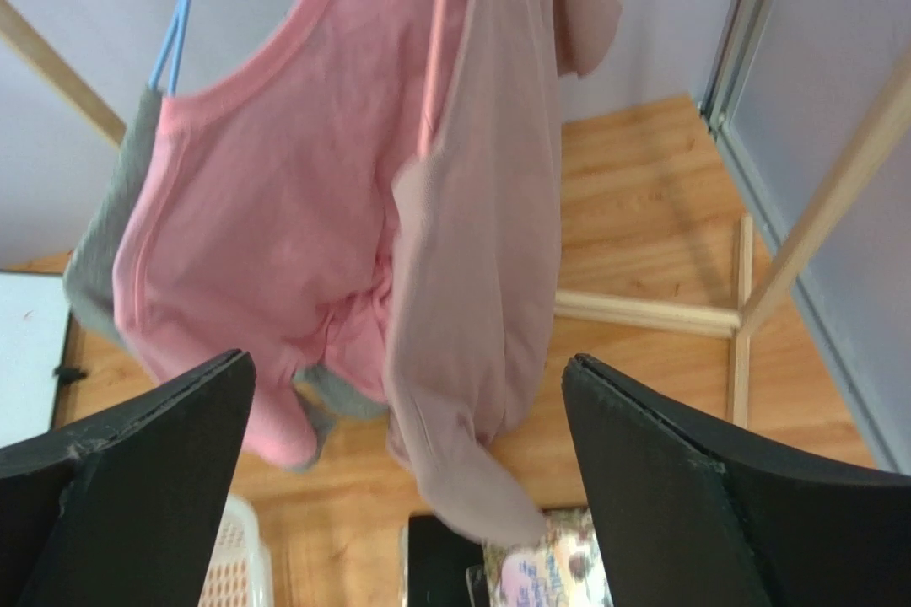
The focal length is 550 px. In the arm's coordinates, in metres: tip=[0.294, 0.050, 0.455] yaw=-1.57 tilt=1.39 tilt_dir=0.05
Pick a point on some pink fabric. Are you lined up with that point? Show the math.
Pink fabric: at (252, 271)
Spot straight below the gripper: (516, 533)
Error right in the picture ≈ -0.147 m
Error up in the picture ≈ 0.143 m
Picture right, in the arm's axes = (cos(yaw), sin(yaw)) = (cos(-1.57), sin(-1.57)) = (0.001, -1.000)
Picture up, in the arm's axes = (-sin(yaw), cos(yaw)) = (1.000, 0.001)
Move = error right × picture right + error up × picture up = -0.147 × (0.001, -1.000) + 0.143 × (1.000, 0.001) = (0.143, 0.147) m
New position = tip + move = (0.294, 0.050) + (0.143, 0.147) = (0.437, 0.197) m
Distance to move = √(0.143² + 0.147²) = 0.205 m
Lined up (within 0.02 m)? 0.205 ≥ 0.02, so no
